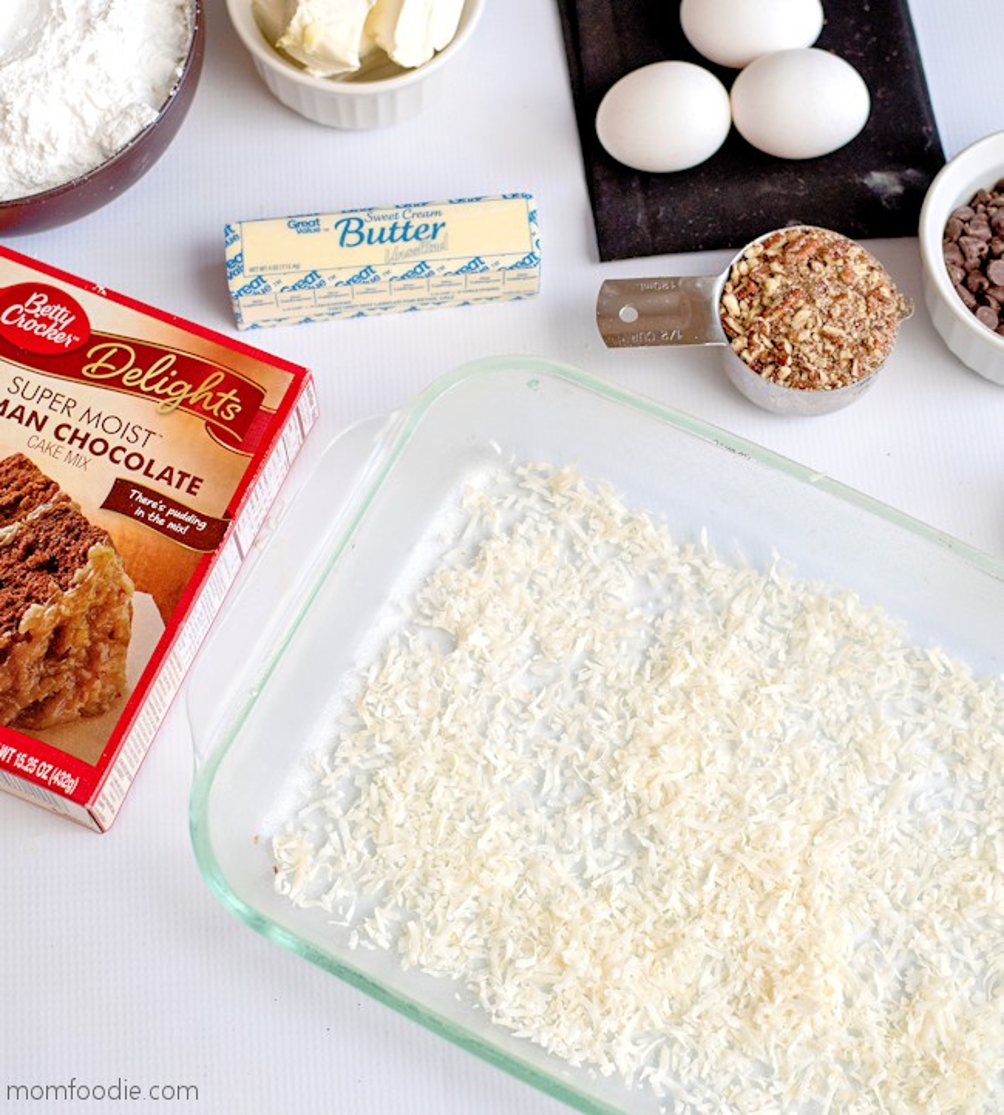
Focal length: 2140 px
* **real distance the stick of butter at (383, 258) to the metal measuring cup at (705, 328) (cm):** 12.8
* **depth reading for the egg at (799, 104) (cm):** 83.8
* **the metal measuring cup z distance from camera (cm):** 82.6
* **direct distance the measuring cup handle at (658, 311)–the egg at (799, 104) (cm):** 9.9
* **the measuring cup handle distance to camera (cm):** 83.1
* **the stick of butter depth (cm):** 83.2
